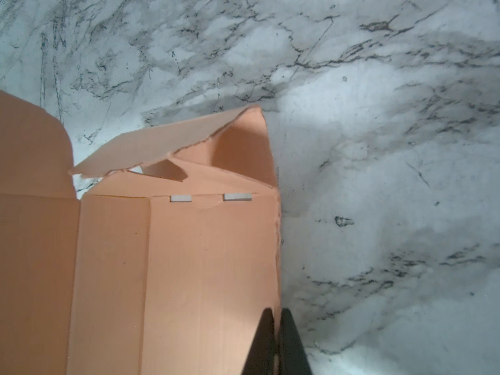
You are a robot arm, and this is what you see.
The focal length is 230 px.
Operator: Could you tell me how far to the left or right the cardboard at pixel column 121, row 287 is from the fingers? Report lengths in centimetres. Use signs: + is right.
Robot: -9.3
